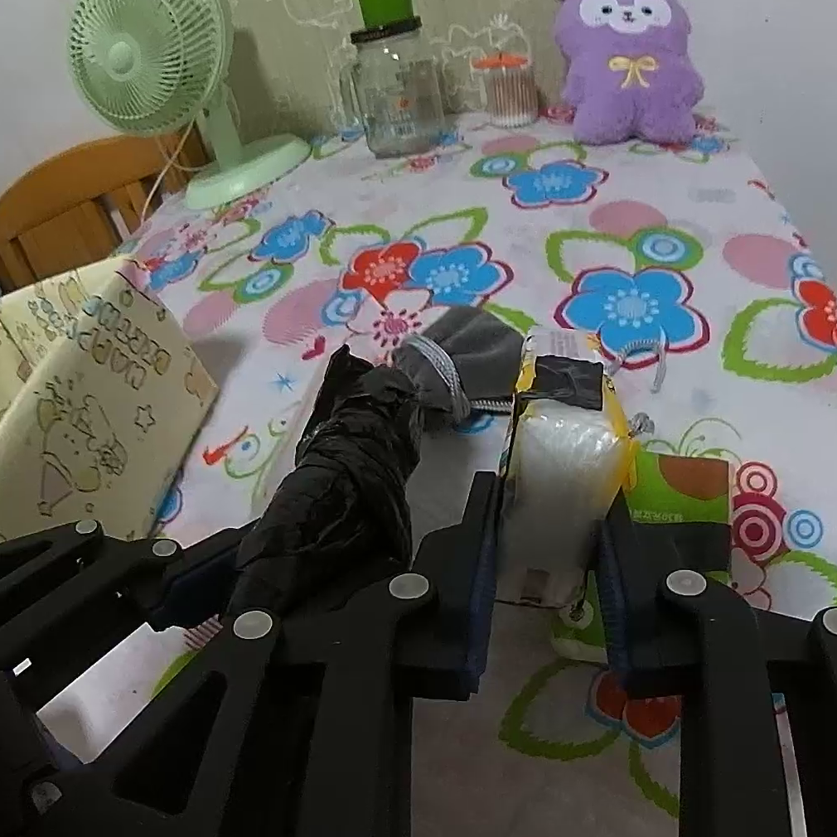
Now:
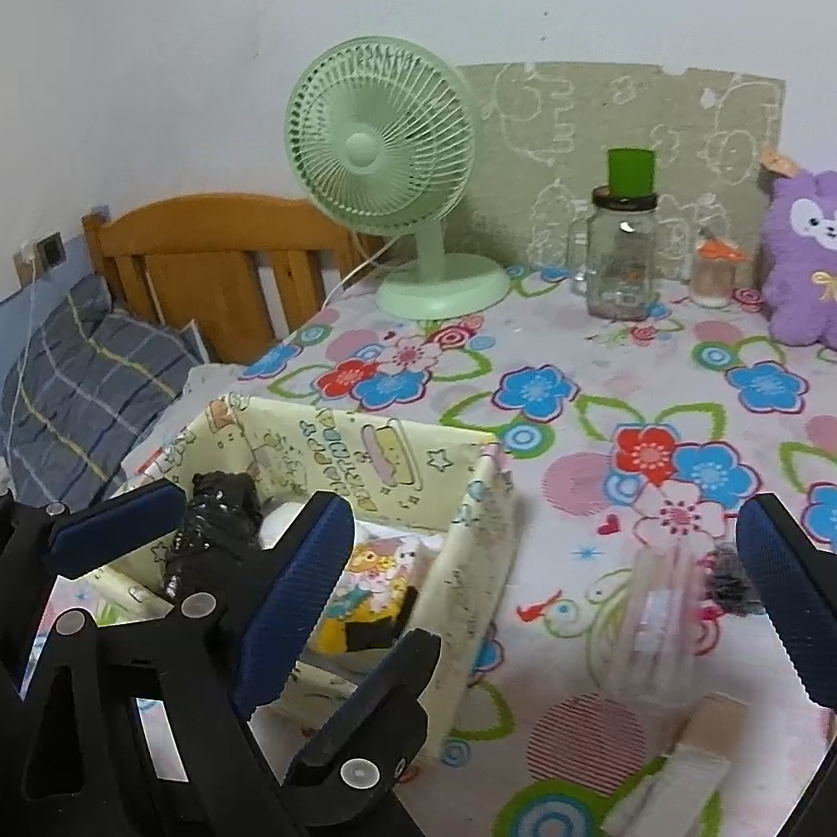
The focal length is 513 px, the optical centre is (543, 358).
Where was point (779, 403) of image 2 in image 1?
[561, 196]
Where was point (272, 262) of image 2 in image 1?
[117, 202]
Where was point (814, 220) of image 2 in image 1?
[607, 8]
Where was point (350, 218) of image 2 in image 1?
[133, 126]
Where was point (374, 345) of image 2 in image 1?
[170, 240]
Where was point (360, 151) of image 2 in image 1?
[120, 59]
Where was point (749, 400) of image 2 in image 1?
[523, 198]
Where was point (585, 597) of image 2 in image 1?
[268, 428]
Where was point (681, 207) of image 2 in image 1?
[474, 35]
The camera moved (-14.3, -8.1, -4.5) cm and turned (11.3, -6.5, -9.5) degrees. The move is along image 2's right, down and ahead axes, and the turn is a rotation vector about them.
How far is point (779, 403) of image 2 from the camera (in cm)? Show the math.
Same point in image 1: (561, 196)
Lens distortion: too large to triangulate
Depth ≈ 42.9 cm
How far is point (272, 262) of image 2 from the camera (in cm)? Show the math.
Same point in image 1: (117, 202)
Lens distortion: too large to triangulate
Depth ≈ 80.1 cm
